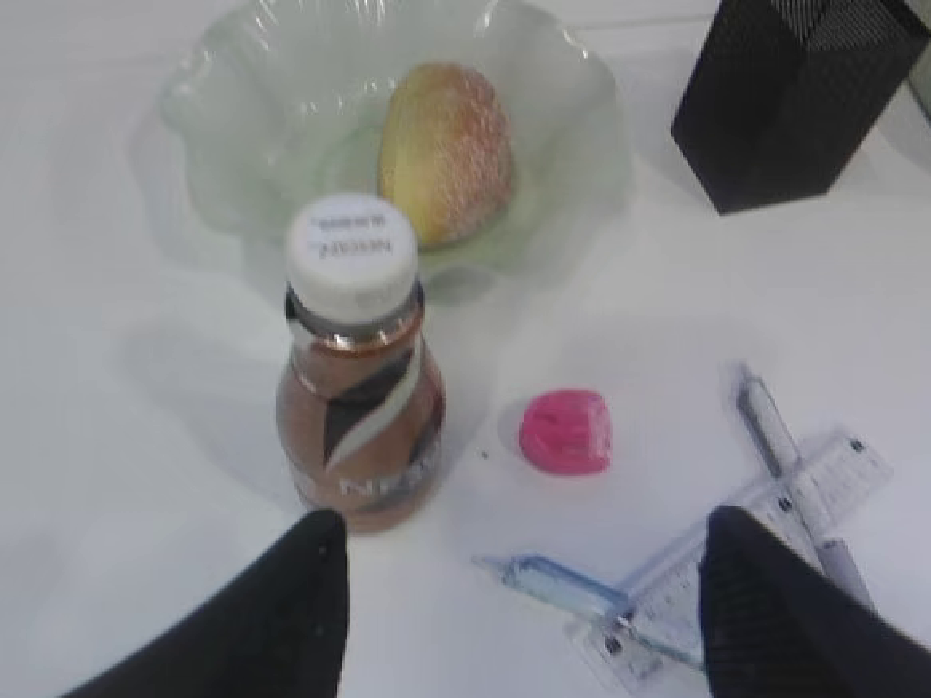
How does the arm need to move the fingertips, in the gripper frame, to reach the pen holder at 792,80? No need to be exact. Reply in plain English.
12 cm to the right, 6 cm up and 28 cm forward in the hand's frame.

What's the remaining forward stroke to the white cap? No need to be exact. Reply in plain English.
That'd be 9 cm.

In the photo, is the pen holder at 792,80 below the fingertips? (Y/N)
N.

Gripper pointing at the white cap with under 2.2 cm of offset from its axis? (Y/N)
N

